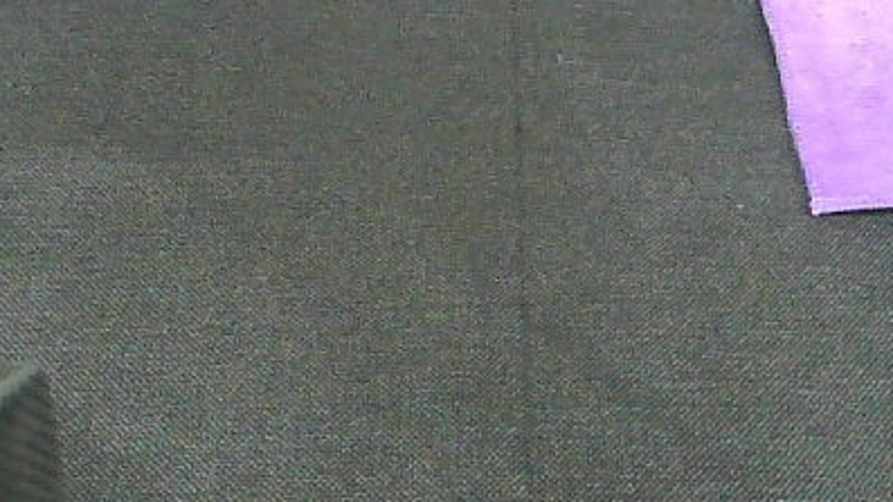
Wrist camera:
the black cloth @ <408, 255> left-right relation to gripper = Left
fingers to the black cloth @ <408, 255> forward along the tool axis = 252 mm
